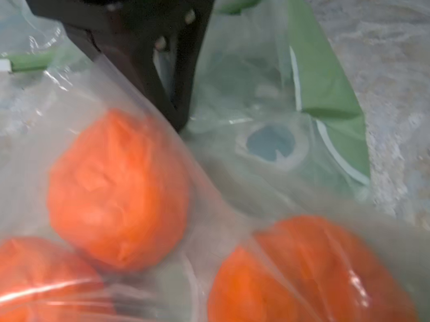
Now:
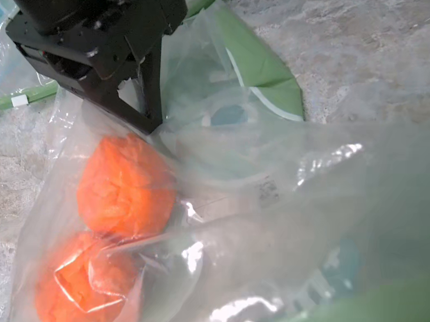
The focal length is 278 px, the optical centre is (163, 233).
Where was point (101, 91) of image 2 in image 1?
[135, 40]
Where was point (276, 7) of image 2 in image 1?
[327, 21]
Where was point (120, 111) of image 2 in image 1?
[146, 80]
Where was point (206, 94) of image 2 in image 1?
[247, 96]
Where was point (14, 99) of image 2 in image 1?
out of view
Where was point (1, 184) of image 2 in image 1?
out of view
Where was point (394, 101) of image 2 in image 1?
out of view
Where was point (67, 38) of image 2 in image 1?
out of view
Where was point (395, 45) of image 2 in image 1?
out of view
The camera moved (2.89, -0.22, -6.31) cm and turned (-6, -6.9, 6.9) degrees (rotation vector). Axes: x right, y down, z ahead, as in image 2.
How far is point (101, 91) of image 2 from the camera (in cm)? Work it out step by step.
In image 1: (135, 40)
Lens distortion: small, but non-square pixels can throw off triangulation
Estimated depth ≈ 16.4 cm
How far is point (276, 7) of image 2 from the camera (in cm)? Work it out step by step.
In image 1: (327, 21)
Lens distortion: small, but non-square pixels can throw off triangulation
Estimated depth ≈ 23.8 cm
